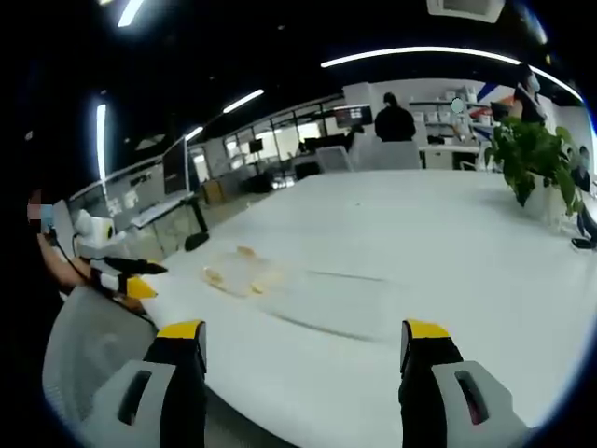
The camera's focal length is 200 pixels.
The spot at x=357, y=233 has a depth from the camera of 44.0 centimetres.
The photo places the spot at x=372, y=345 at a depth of 19.0 centimetres.
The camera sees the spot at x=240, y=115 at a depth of 455.3 centimetres.
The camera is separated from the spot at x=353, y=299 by 26.7 centimetres.
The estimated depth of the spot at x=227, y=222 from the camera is 75.8 centimetres.
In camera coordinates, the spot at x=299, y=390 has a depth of 15.7 centimetres.
